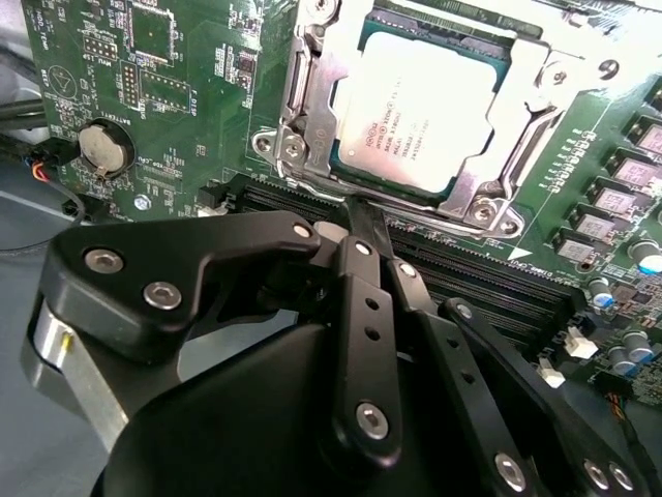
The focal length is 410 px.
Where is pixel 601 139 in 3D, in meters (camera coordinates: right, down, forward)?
(0.083, -0.032, 0.124)

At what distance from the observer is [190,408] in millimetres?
61

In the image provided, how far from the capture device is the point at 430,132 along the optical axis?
12.8 centimetres

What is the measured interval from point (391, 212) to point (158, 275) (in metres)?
0.099

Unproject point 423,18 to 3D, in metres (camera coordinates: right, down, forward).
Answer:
(0.026, -0.063, 0.113)

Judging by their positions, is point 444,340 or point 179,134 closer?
point 444,340

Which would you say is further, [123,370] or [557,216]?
[557,216]

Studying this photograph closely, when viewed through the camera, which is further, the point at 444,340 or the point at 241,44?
the point at 241,44

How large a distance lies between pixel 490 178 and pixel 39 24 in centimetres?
17.0

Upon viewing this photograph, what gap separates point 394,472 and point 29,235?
19.0 cm

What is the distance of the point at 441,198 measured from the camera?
0.143 meters

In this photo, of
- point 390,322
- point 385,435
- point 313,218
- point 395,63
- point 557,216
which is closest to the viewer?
point 385,435

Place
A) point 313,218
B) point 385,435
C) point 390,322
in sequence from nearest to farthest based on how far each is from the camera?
1. point 385,435
2. point 390,322
3. point 313,218

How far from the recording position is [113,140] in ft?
0.527

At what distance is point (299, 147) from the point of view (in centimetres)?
14.3

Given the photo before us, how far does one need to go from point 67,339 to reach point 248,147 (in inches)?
3.98

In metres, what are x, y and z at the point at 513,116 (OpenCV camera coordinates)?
(0.055, -0.038, 0.121)

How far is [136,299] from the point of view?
0.069 m

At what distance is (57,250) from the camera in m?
0.070

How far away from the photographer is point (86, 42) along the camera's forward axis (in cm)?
14.8

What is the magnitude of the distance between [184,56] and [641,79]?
14.2cm

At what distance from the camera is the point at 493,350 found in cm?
11.0
